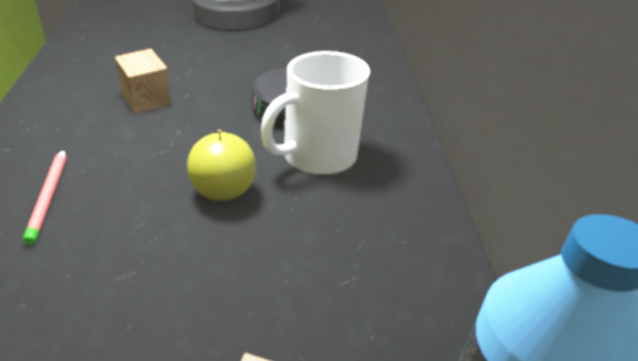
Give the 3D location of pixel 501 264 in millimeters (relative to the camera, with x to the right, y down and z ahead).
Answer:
(472, 228, 1561)

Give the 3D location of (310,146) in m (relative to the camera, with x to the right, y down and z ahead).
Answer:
(-0.011, -0.031, 0.524)

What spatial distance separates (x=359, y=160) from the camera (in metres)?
0.562

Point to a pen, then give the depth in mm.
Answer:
[44, 200], 464 mm

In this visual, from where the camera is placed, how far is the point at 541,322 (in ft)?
0.799

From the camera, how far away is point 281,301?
40.8 centimetres

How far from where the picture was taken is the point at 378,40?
2.613 feet

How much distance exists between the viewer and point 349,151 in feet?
1.767

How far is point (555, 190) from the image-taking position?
184.2 cm

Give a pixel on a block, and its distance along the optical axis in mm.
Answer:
(143, 81), 595 mm

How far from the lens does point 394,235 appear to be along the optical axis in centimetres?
47.7

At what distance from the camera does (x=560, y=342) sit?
0.239 metres

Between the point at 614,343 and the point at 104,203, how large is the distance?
1.310 feet
